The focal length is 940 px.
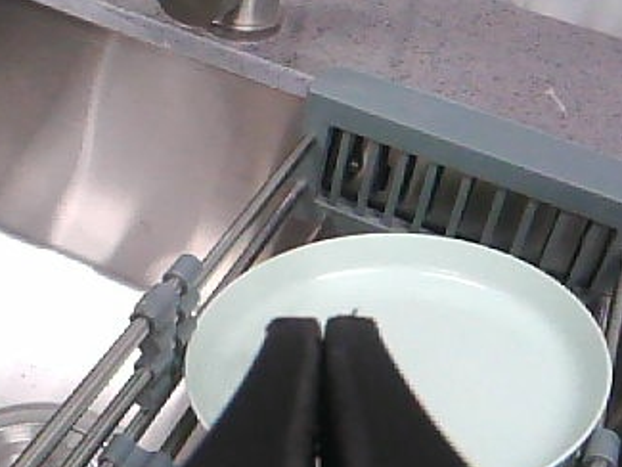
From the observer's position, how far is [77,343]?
2.007ft

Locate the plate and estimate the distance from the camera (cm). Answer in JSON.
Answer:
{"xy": [443, 341], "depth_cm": 45.5}

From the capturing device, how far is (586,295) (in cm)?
50.1

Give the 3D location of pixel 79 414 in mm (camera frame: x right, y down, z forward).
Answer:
(-84, 65, 357)

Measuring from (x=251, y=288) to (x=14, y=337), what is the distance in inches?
8.70

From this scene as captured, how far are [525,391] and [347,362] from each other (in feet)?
1.099

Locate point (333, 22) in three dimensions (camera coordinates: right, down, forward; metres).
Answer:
(0.014, -0.128, 0.566)

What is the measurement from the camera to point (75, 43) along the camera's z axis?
1.862 ft

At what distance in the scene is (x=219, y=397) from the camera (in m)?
0.418

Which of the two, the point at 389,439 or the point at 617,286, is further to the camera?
the point at 617,286

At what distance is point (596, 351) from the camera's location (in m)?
0.409

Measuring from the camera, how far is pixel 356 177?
52.4cm

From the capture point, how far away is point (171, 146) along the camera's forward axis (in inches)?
22.66

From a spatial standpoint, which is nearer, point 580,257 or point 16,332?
point 580,257

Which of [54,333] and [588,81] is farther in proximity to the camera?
[54,333]

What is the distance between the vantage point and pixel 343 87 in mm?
511

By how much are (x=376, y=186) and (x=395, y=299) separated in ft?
0.246

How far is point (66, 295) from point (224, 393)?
0.252 metres
